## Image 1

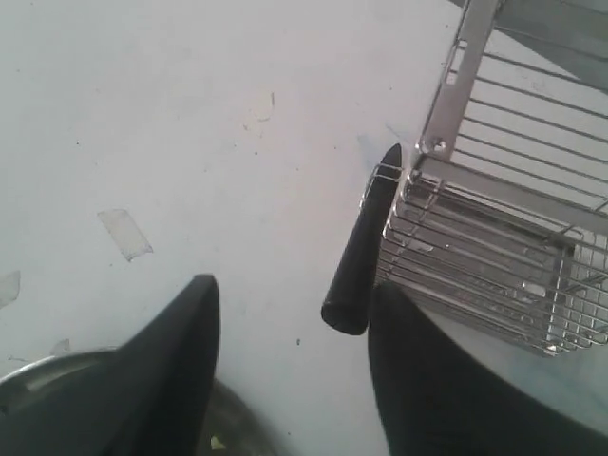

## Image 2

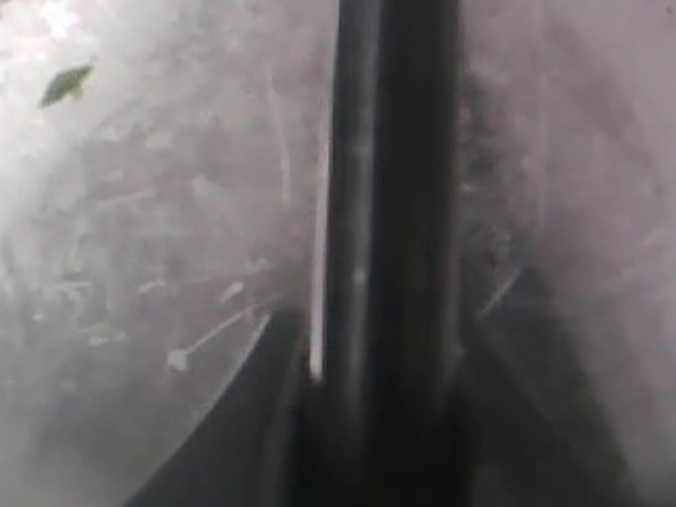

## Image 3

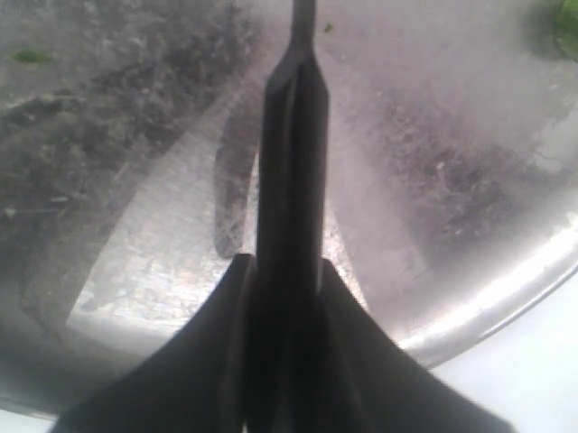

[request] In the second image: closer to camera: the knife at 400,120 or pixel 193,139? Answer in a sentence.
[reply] It looks like the knife at 400,120 is nearer.
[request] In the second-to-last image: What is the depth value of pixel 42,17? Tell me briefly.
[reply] Close to 138 mm.
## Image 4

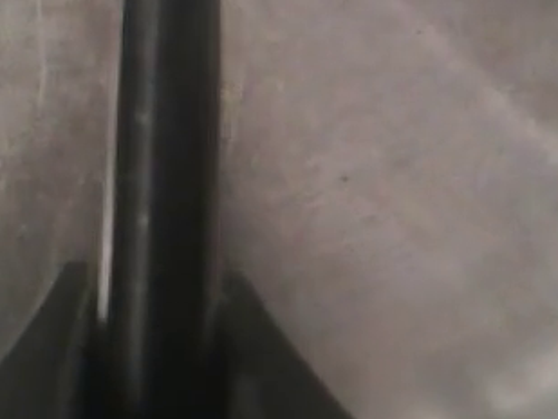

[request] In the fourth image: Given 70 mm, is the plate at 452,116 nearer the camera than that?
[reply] no
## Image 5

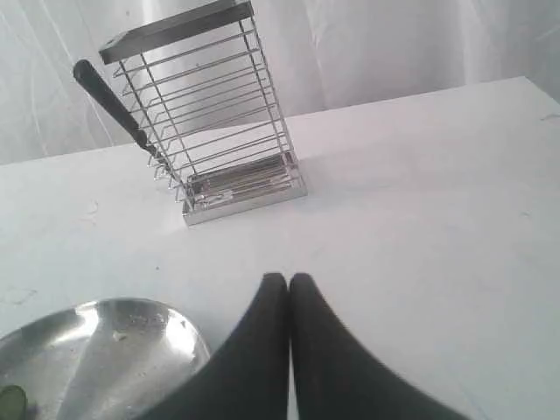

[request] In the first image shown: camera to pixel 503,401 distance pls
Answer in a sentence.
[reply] The depth is 68 mm.
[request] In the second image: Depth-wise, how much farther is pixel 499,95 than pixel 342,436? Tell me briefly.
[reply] Roughly 26 mm farther from the camera.
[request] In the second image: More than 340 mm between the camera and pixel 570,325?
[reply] no
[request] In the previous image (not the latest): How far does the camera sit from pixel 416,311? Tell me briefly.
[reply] Estimated at 161 mm.
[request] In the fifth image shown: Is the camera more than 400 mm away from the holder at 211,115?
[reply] yes
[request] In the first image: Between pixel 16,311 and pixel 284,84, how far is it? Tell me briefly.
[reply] 285 mm
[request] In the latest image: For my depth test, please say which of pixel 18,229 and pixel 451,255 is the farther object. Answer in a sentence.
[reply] It would be pixel 18,229.
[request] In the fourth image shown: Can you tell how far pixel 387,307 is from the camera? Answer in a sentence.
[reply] It's roughly 160 mm from the lens.
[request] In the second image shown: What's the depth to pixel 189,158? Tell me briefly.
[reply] Roughly 138 mm from the viewpoint.
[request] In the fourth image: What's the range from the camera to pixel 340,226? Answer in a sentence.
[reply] I'd estimate 158 mm.
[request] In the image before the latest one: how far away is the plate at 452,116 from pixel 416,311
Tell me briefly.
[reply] Straight line: 34 mm.
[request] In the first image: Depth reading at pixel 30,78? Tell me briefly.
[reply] Roughly 429 mm from the viewpoint.
